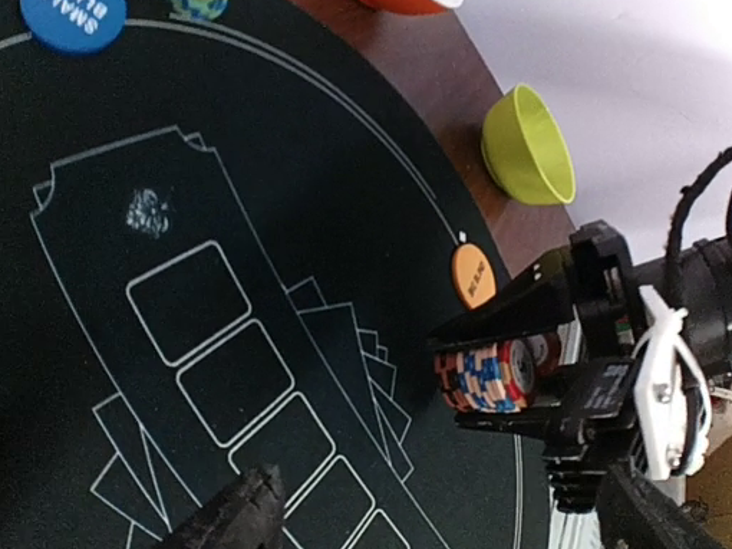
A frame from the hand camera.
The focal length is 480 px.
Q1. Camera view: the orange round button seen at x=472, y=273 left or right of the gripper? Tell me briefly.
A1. Right, judging by the image.

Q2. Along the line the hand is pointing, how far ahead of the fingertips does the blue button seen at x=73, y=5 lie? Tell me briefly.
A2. 100 mm or so.

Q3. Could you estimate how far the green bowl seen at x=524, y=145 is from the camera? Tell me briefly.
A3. It's roughly 366 mm from the lens.

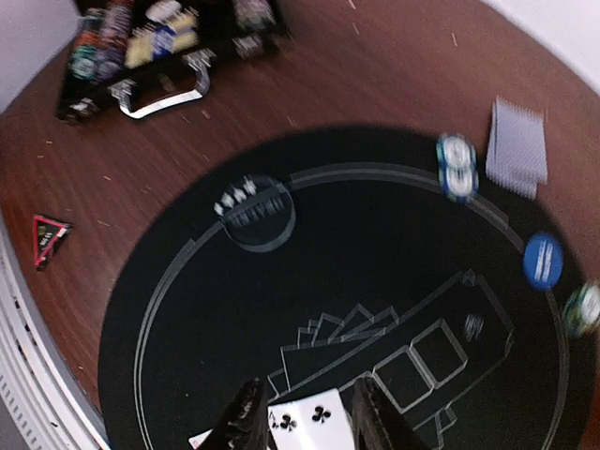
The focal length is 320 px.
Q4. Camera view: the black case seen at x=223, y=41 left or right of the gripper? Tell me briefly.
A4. Left, judging by the image.

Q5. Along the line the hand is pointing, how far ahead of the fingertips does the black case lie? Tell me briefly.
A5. 276 mm or so.

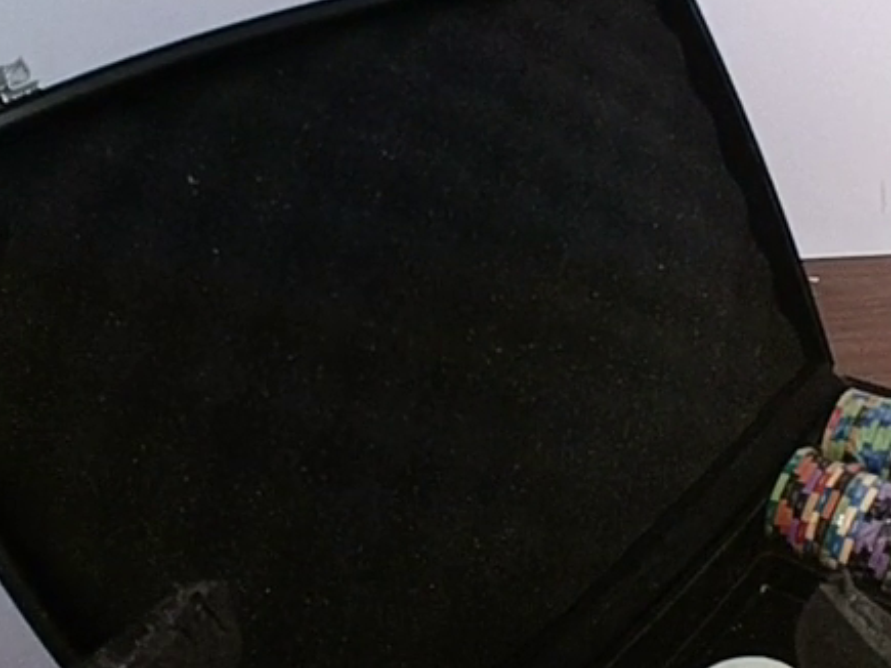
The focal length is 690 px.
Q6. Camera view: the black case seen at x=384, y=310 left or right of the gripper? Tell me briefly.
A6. Left, judging by the image.

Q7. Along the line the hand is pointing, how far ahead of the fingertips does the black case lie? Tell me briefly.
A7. 99 mm or so.

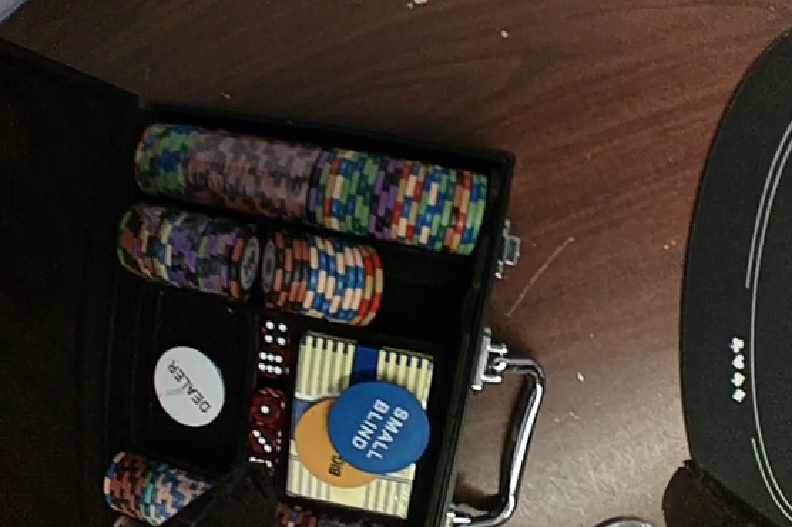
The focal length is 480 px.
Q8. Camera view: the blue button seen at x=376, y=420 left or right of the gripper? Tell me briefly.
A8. Left, judging by the image.

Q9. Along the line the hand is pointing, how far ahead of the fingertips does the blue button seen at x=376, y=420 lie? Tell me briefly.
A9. 97 mm or so.

